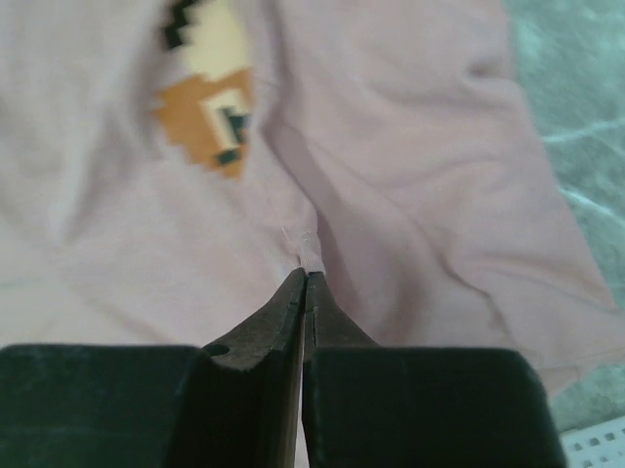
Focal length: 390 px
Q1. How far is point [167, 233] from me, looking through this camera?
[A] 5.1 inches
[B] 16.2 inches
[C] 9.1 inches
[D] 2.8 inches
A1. C

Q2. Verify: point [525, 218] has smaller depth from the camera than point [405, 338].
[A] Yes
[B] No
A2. A

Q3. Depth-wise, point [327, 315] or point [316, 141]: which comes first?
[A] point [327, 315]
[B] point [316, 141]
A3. A

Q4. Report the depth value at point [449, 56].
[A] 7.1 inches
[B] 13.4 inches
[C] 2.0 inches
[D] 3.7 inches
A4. A

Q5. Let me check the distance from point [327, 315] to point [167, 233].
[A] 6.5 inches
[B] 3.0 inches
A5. A

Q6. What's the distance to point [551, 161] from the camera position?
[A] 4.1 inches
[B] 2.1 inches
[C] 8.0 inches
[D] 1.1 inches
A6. C

